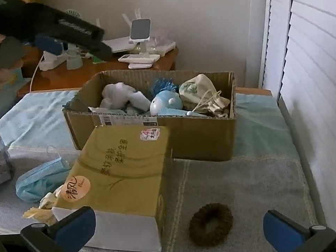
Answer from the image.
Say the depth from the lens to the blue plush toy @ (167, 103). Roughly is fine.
I'd say 37 centimeters.
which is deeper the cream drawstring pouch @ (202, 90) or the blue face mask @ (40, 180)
The cream drawstring pouch, it's more distant.
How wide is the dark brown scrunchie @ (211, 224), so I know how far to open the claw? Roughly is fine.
4 centimeters, roughly.
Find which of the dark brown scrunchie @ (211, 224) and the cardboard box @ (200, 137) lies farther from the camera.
Probably the cardboard box.
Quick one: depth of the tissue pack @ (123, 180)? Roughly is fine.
Approximately 23 centimeters.
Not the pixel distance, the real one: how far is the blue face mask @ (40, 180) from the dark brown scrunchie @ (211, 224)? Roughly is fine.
I get 21 centimeters.
